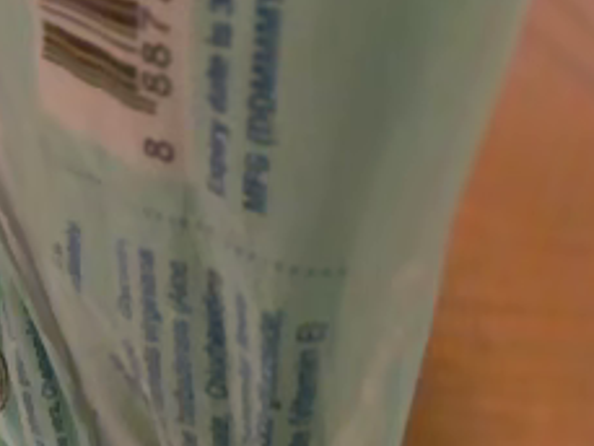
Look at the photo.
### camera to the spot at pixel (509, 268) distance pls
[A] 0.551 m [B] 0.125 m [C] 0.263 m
[C] 0.263 m

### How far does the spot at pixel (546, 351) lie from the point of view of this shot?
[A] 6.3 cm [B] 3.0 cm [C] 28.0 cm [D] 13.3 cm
[C] 28.0 cm

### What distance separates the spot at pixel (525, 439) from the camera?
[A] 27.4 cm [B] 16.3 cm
[A] 27.4 cm

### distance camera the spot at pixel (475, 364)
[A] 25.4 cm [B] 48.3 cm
[A] 25.4 cm

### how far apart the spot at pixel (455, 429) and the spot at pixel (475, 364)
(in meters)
0.020 m.

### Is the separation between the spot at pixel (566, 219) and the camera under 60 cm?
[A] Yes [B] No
[A] Yes

